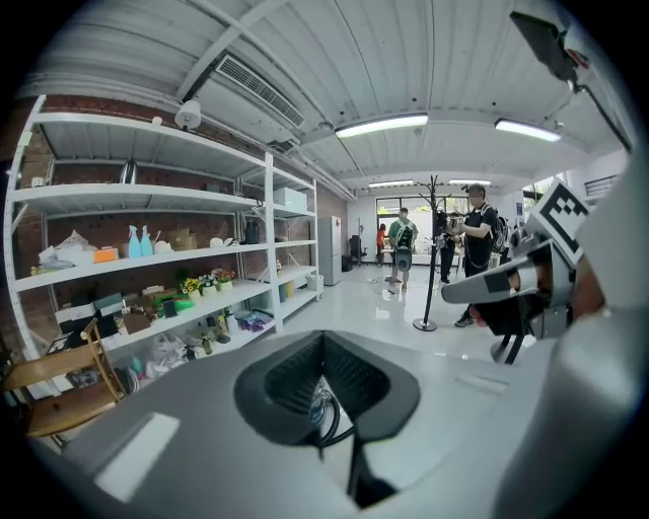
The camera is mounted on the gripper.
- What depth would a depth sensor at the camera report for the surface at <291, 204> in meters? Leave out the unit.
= 1.80
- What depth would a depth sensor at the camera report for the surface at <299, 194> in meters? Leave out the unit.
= 1.93
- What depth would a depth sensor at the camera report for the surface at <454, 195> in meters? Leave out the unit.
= 4.24
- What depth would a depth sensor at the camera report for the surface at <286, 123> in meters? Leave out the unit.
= 1.56
